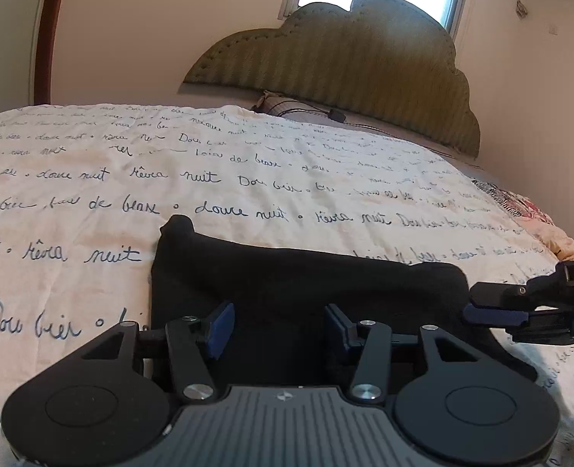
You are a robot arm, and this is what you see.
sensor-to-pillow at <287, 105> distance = 104.3 cm.
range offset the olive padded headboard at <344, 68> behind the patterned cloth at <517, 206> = 39.5 cm.
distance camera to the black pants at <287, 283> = 16.4 cm.
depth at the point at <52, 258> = 14.9 cm.
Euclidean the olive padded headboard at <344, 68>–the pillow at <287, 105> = 47.6 cm.
